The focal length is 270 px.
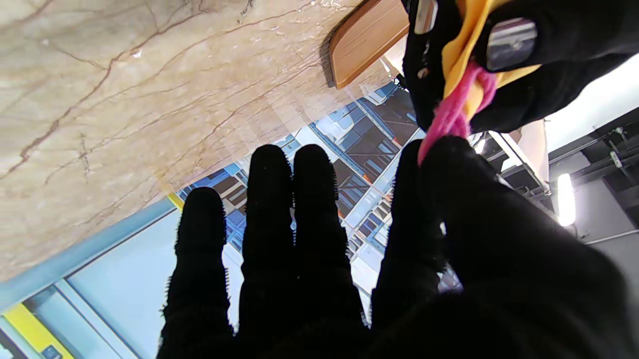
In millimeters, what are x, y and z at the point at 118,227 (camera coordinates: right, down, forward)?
(-283, 69, 382)

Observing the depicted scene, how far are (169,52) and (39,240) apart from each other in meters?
0.26

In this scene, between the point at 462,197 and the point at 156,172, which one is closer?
the point at 462,197

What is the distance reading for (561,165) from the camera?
413.0 cm

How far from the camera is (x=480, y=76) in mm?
94

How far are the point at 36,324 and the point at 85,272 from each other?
6.5 centimetres

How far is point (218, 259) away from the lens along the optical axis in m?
0.11

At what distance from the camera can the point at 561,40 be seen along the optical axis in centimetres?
7.9

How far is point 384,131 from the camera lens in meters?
0.84

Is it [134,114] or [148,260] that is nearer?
[134,114]

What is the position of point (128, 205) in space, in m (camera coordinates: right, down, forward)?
(-0.255, 0.036, 0.361)

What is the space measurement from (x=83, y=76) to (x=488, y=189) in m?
0.22

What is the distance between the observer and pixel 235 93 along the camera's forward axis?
31.1 cm

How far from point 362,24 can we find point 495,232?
15.17 inches

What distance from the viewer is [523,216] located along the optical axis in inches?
2.30

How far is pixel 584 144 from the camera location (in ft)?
13.36

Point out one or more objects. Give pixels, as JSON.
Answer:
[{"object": "pink tie", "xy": [452, 112]}]

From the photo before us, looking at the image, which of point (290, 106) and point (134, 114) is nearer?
point (134, 114)
